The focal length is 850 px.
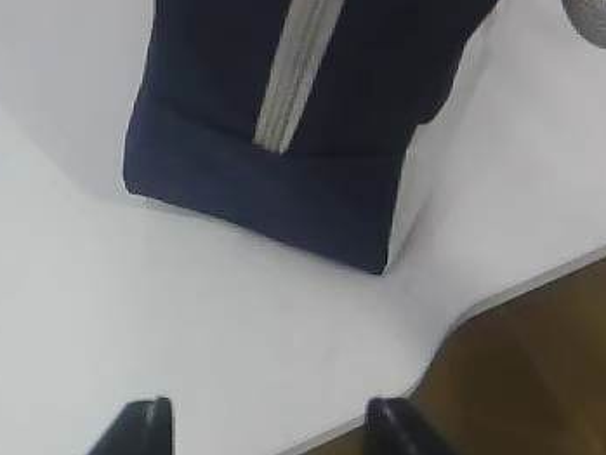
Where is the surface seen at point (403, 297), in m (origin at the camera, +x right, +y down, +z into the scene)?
(0.049, 0.034, 0.419)

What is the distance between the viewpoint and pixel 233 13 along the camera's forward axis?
0.286 m

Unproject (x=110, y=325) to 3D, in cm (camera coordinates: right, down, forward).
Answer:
(-9.3, 4.7, 40.5)

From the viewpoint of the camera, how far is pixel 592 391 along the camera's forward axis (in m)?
1.243

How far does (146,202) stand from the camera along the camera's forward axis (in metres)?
0.441

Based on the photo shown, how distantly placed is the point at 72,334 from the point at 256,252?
0.098 m

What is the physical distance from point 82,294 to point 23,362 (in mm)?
43

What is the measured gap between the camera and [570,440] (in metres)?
1.209

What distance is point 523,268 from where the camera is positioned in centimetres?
42.8

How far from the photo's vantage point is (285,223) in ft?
1.290

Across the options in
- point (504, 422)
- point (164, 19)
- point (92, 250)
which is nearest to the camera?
point (164, 19)

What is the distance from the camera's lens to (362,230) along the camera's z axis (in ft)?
1.271

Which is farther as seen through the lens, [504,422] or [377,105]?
[504,422]

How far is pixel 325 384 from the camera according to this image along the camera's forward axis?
39.5 cm

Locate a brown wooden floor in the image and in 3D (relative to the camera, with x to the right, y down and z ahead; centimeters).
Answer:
(601, 438), at (41.0, 29.1, 121.0)

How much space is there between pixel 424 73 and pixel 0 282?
237mm

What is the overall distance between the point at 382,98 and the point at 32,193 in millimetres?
219

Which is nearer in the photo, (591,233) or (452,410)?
(591,233)
